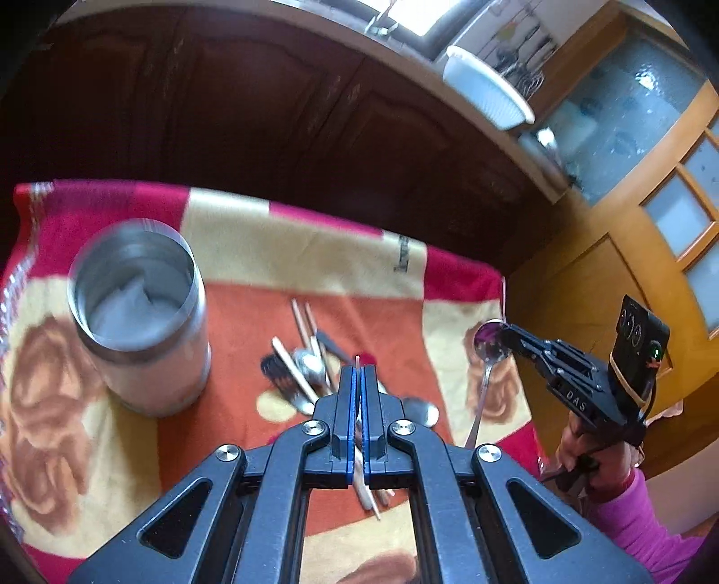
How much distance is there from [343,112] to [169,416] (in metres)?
0.643

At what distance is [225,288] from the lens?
26.5cm

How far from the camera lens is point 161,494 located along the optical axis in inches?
5.43

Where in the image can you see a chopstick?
(365, 488)

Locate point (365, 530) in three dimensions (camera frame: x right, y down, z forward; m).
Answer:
(0.005, 0.229, 0.207)

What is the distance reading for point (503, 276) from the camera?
109.2 centimetres

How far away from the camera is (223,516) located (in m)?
0.044

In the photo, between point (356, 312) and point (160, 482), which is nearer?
point (160, 482)

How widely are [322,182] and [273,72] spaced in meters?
0.332

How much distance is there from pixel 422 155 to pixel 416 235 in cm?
32.5

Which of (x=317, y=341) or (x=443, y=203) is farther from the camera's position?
(x=443, y=203)

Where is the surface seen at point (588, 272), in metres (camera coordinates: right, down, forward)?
(0.846, -0.108, 0.764)

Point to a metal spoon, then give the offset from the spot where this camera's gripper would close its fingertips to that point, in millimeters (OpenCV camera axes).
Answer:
[488, 355], offset (130, 19, 124)

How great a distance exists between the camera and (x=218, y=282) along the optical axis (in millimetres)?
262

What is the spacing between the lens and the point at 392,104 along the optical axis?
0.521 metres

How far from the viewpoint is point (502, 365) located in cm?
46.3

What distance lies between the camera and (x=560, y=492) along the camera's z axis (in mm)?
191

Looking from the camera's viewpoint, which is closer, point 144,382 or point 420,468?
point 420,468

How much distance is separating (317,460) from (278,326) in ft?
0.751
